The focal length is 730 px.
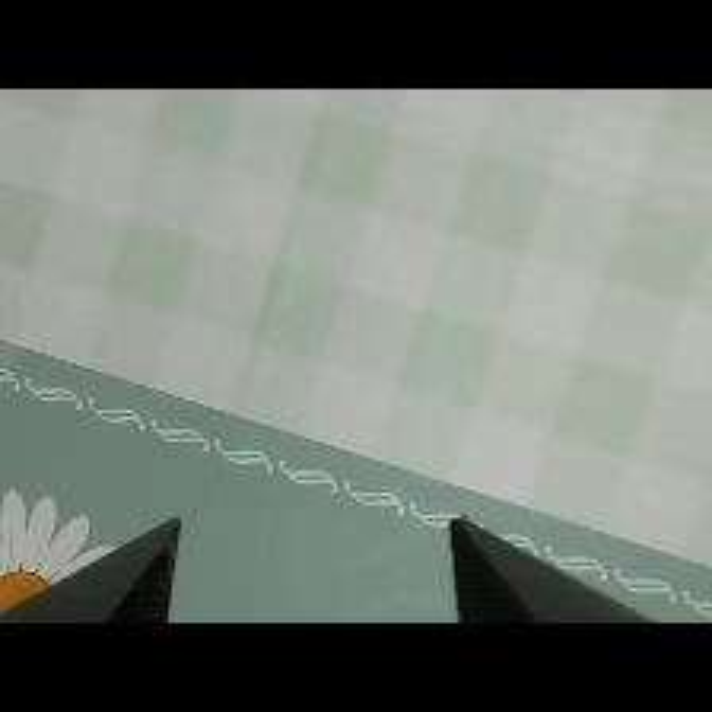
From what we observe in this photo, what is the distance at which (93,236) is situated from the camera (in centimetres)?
37.7

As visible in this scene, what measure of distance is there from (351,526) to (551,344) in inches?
5.38

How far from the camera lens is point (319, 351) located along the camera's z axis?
1.223 feet

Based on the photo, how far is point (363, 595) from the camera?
377mm

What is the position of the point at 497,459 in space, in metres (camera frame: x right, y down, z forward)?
(0.096, 0.032, 0.371)

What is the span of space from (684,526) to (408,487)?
0.139 meters

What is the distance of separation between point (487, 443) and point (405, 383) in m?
0.052

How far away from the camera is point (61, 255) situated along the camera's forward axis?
0.379 metres

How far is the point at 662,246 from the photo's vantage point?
14.05 inches

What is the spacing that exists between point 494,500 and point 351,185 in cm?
17.5

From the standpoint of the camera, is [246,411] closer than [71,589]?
No

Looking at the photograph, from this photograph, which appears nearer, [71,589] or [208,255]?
[71,589]

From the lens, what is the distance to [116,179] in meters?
0.374

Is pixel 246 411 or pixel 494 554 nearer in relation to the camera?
pixel 494 554

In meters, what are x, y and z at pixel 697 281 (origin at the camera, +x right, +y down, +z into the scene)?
(0.190, -0.056, 0.358)

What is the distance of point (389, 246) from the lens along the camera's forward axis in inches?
14.42

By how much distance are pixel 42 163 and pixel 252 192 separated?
11.0 centimetres

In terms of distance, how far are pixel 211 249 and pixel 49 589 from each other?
10.01 inches

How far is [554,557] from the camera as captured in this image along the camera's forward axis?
1.221ft

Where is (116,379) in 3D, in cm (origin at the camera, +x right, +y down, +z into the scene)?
(-10.1, -0.9, 38.2)

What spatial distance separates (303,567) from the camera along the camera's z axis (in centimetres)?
37.9
